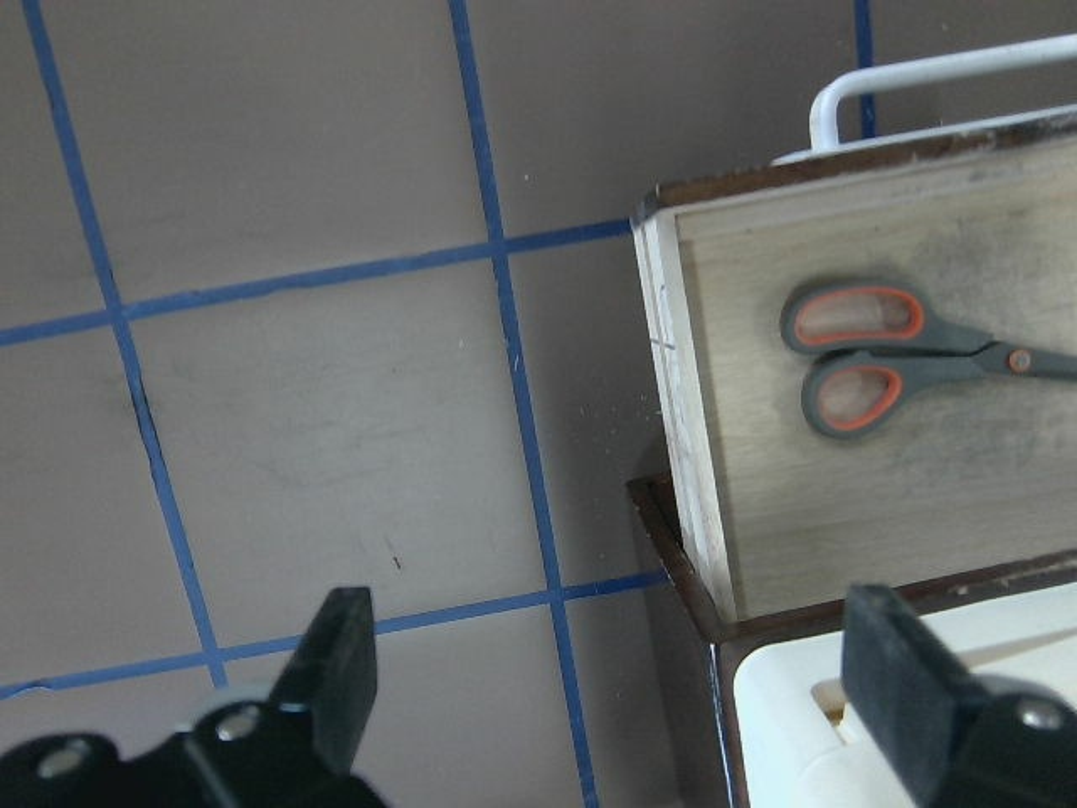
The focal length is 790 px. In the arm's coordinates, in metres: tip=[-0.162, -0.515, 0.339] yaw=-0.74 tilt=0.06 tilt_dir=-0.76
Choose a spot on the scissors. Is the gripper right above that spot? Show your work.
Scissors: at (877, 332)
Where the gripper would land: (546, 350)
Offset right in the image ≈ 0.158 m
Offset up in the image ≈ 0.023 m
Image right, in the arm's axes = (cos(yaw), sin(yaw)) = (cos(-0.74), sin(-0.74)) = (0.738, -0.674)
Image up, in the arm's axes = (-sin(yaw), cos(yaw)) = (0.674, 0.738)
Move = offset right × image right + offset up × image up = 0.158 × (0.738, -0.674) + 0.023 × (0.674, 0.738) = (0.132, -0.090) m
New position = tip + move = (-0.162, -0.515) + (0.132, -0.090) = (-0.030, -0.605) m
Length of the move = √(0.132² + (-0.090)²) = 0.160 m
Lined up (within 0.02 m)? 0.160 ≥ 0.02, so no
